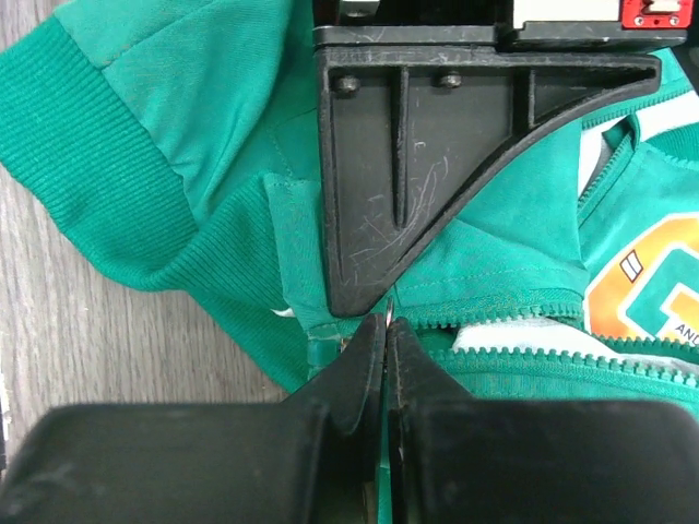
Forward distance along the tool axis, fingertips to the fabric seen at 143,117?
Answer: 1.9 in
Side offset from my fingertips to the fabric seen at 143,117?
Answer: Left by 2.9 in
Is the zipper teeth seen at 664,373 at a distance of less than 2 in from the tips of the gripper fingers? Reply YES or NO.
Answer: NO
